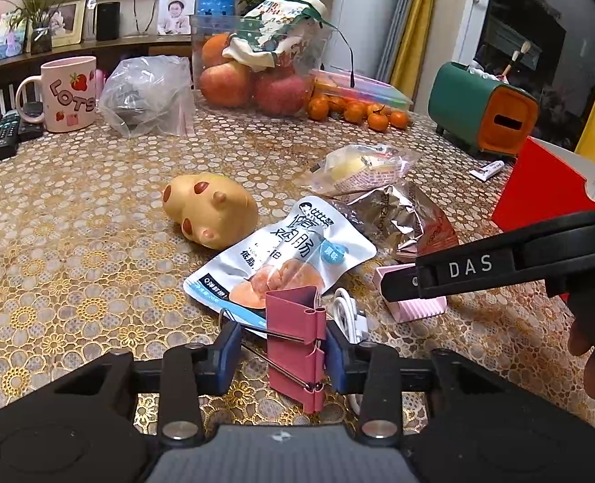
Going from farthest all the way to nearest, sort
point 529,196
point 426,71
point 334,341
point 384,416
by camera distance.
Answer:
point 426,71
point 529,196
point 334,341
point 384,416

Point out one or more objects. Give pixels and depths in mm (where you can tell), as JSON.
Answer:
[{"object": "patterned tablecloth", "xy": [57, 241], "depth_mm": 213}, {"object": "white cable", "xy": [348, 314]}, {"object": "yellow pig toy", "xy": [212, 214], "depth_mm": 203}, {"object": "white sausage packet", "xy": [284, 255], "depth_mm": 211}, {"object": "dark pink binder clip", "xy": [296, 346], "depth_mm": 138}]

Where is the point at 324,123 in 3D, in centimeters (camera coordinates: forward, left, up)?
(51.3, -4.4, 18.6)

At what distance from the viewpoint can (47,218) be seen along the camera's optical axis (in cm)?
23.1

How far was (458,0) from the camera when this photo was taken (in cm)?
123.7

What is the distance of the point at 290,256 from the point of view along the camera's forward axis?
0.21 meters

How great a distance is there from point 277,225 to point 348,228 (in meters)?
0.05

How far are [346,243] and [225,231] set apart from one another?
7.7 centimetres

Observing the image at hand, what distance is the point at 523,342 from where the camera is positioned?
0.21 metres

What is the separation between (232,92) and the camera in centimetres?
46.6

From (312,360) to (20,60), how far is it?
1780 mm

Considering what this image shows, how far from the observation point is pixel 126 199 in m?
0.27

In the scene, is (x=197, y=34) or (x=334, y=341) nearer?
(x=334, y=341)

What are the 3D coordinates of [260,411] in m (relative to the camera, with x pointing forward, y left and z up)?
(0.152, 0.017, -0.083)

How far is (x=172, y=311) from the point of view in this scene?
0.19m

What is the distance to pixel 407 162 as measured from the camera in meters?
0.31

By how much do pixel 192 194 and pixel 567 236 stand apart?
0.20 meters

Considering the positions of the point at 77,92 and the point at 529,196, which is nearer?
the point at 529,196
